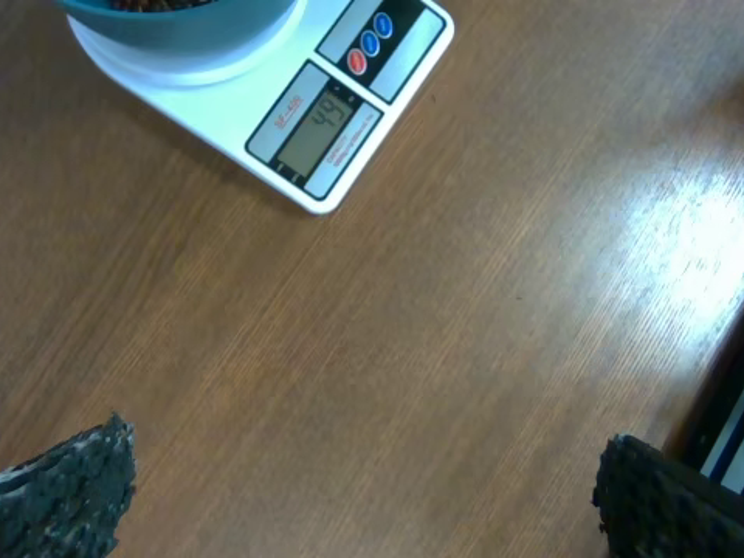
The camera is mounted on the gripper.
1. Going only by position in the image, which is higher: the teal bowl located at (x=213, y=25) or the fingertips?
The teal bowl located at (x=213, y=25)
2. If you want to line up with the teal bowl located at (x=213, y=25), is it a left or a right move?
Left
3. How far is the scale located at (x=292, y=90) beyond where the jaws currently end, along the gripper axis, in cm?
About 24.5 cm
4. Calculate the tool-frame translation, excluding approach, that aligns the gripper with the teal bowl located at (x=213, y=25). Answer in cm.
7.6 cm to the left, then 7.6 cm up
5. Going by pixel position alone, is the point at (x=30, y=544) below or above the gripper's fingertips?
Below
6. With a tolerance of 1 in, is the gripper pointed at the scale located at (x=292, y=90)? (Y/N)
N
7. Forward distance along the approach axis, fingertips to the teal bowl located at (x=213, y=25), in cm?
About 19.4 cm
